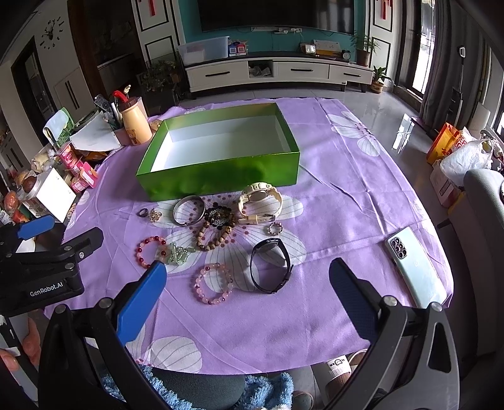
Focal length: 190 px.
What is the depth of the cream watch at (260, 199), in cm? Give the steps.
True size ≈ 6.2 cm
Opposite edges: (260, 182), (260, 223)
Size in the image = 223 - 182 = 41 px
Depth = focal length * true size / size in the image = 190 * 6.2 / 41 = 28.7 cm
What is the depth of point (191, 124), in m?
0.429
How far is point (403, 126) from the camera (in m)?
1.323
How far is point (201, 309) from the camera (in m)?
0.222
